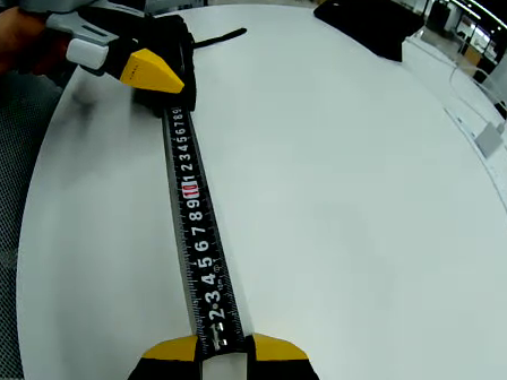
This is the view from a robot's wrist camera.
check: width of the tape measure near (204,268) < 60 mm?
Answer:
yes
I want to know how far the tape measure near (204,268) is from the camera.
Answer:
~12.0 cm
